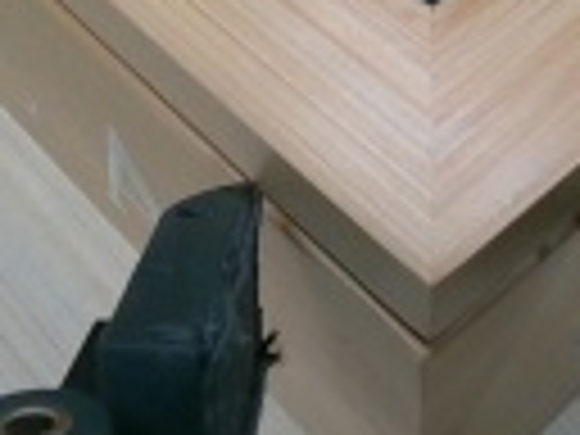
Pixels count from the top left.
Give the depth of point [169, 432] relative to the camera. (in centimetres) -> 7 centimetres.
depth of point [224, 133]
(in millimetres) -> 94 millimetres.
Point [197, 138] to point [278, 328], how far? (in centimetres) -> 4 centimetres.
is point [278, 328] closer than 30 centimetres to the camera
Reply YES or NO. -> YES.
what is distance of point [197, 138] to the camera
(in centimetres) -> 10 centimetres.
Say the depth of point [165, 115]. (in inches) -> 4 inches.
